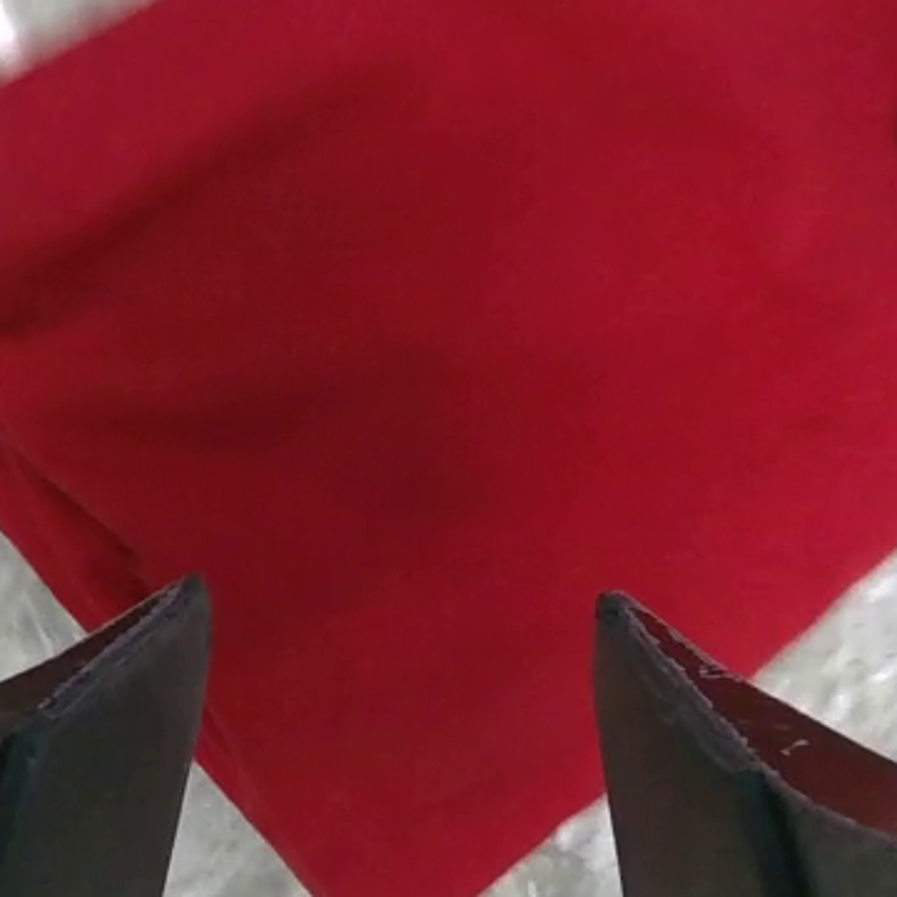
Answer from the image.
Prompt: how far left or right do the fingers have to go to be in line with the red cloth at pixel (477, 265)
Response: 1.3 centimetres to the right, roughly.

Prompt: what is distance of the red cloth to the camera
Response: Its depth is about 21.2 centimetres.

